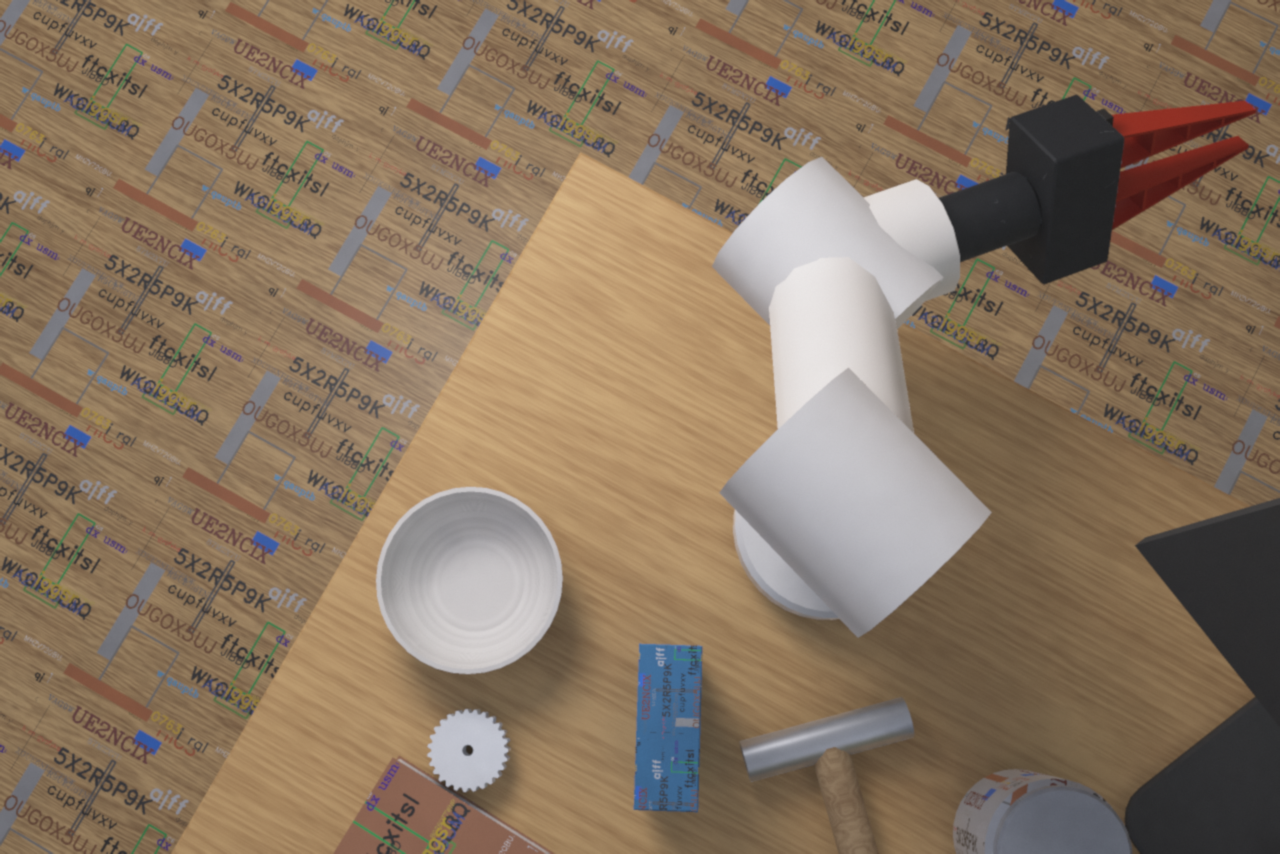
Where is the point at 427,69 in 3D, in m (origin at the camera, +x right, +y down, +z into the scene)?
(-0.246, -0.415, 1.775)

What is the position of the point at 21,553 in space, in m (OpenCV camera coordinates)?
(-0.682, 0.139, 1.688)

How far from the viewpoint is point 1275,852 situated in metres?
0.984

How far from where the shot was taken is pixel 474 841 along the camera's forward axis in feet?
3.202

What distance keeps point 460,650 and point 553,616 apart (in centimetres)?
7.1

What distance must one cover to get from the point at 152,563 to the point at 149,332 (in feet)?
0.856

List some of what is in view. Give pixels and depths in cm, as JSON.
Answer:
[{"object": "bowl", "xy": [469, 580], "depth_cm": 102.4}, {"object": "gear", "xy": [456, 755], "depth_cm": 99.1}]

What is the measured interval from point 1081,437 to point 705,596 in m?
0.278

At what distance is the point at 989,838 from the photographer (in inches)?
35.25

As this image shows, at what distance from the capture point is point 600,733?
101.1 centimetres

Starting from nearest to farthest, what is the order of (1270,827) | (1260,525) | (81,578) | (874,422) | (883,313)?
(1260,525) → (874,422) → (883,313) → (1270,827) → (81,578)

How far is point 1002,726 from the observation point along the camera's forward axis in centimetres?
100.9

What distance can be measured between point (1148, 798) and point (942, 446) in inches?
10.36

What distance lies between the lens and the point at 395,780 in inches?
38.68

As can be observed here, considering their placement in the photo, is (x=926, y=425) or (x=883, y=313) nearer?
(x=883, y=313)

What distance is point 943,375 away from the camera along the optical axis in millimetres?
1048

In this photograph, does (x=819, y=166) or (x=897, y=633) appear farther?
(x=897, y=633)

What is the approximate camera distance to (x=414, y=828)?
3.207 ft
